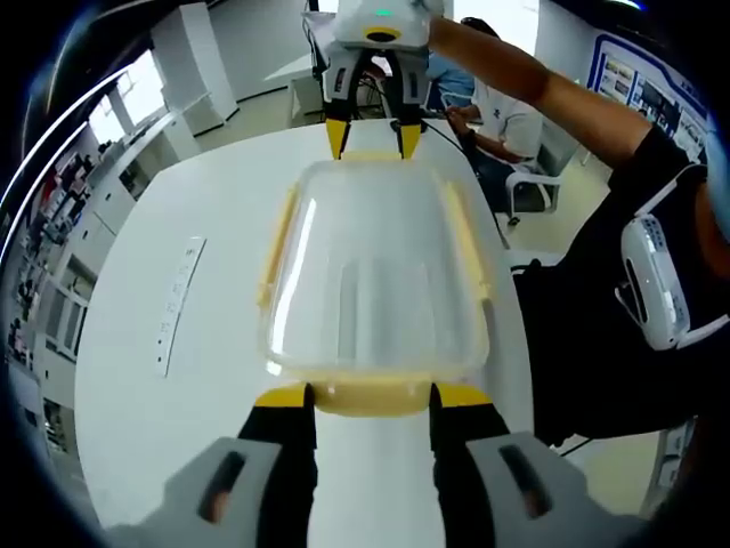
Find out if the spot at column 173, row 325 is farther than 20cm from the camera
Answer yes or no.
yes
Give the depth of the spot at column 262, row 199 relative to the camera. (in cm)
~46.0cm
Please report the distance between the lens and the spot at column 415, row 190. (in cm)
~19.6cm
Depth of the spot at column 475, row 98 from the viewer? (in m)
~0.881m
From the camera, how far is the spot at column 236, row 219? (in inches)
~17.2in
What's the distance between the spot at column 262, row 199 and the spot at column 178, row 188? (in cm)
~42.5cm
